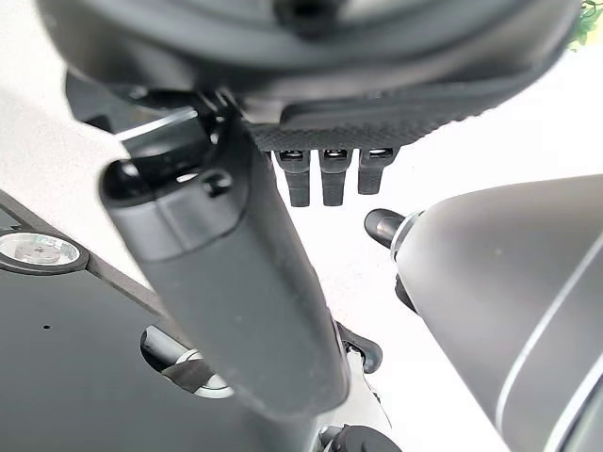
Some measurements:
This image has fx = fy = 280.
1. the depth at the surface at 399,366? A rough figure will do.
56cm
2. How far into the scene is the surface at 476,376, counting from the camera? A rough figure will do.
9cm
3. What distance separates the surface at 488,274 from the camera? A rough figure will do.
8cm
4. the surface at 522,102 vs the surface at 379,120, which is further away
the surface at 522,102
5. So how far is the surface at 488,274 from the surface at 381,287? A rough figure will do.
49cm
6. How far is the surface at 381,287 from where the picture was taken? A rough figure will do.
55cm
